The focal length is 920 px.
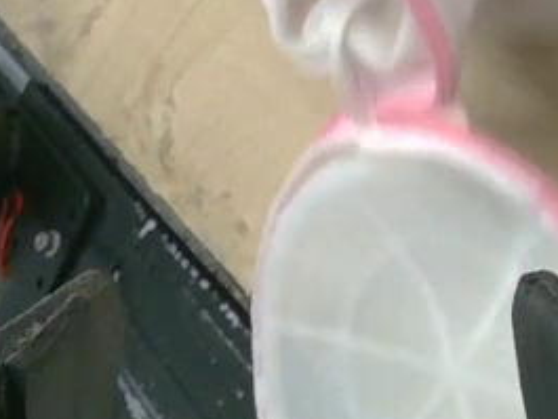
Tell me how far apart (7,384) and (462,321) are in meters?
0.184

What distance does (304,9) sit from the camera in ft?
0.835

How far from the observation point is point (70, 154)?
481 millimetres

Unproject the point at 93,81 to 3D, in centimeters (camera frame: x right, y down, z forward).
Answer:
(-9.8, -6.9, 49.2)

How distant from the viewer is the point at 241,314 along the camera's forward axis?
36.7 cm

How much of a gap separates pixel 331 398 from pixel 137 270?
0.507ft

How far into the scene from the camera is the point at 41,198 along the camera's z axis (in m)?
0.484

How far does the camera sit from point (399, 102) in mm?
245

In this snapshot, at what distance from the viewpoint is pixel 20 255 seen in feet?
1.598

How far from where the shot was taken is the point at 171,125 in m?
0.429

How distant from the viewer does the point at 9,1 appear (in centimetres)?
59.1

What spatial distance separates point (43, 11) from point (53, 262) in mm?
174

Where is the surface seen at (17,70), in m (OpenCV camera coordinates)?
(-0.157, -0.084, 0.559)

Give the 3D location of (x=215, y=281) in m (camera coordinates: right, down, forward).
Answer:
(-0.026, 0.030, 0.387)

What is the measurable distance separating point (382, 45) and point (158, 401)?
205 millimetres

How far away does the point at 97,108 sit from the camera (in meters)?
0.481

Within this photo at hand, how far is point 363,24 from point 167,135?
20.0 centimetres

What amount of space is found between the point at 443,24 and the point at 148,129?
248 millimetres
